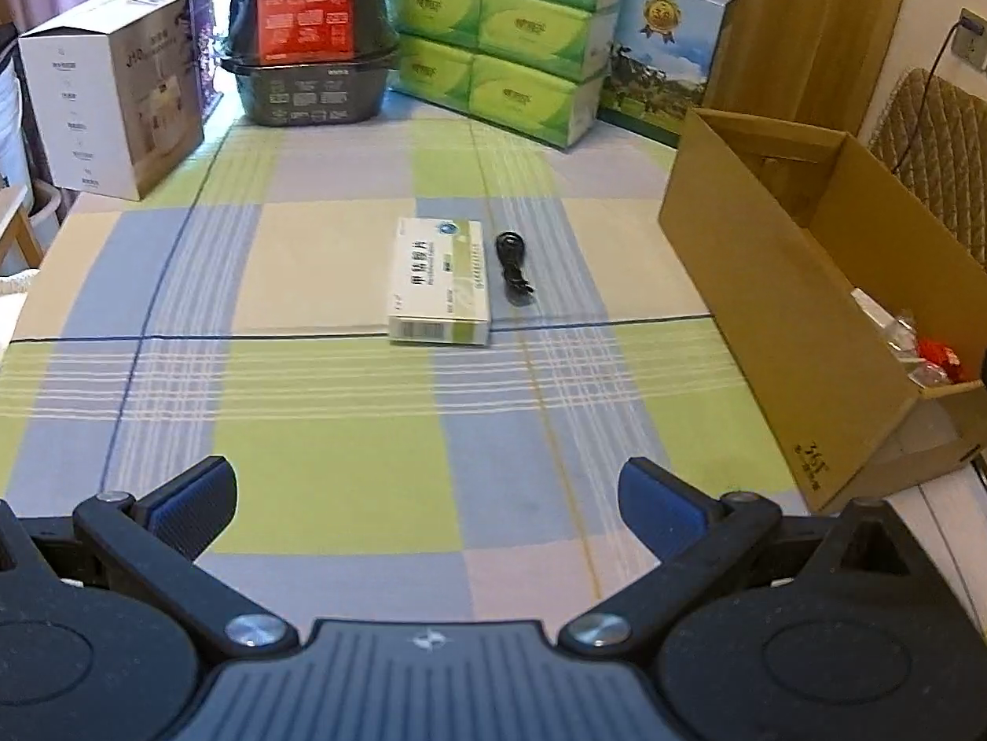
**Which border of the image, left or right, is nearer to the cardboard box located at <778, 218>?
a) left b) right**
b) right

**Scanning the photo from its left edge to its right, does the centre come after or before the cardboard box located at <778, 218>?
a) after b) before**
b) before

